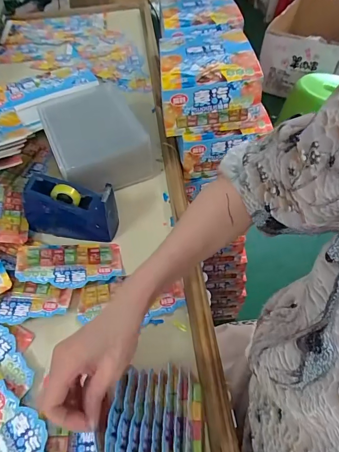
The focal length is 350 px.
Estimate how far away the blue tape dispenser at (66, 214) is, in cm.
52.4
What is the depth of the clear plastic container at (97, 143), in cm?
63.0
